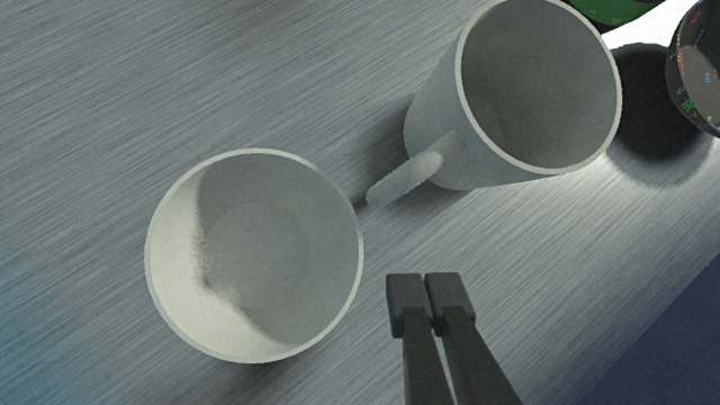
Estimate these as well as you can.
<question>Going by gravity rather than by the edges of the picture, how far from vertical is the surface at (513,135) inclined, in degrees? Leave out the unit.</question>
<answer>7</answer>
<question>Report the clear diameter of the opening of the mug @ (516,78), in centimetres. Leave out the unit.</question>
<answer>7.4</answer>
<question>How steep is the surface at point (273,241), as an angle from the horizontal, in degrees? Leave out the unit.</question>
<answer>0</answer>
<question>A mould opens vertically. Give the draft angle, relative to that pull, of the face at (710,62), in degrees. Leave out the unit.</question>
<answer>90</answer>
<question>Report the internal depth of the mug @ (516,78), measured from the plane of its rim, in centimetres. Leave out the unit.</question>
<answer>7.7</answer>
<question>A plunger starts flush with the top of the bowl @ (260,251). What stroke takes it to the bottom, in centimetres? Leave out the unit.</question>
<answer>3.8</answer>
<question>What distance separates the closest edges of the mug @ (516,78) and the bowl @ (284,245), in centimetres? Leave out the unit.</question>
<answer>0.8</answer>
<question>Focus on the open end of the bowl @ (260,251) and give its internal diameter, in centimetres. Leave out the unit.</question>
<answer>8.3</answer>
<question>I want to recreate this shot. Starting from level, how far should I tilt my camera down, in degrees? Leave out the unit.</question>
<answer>74</answer>
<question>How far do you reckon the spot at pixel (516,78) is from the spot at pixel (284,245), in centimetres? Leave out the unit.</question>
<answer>15.1</answer>
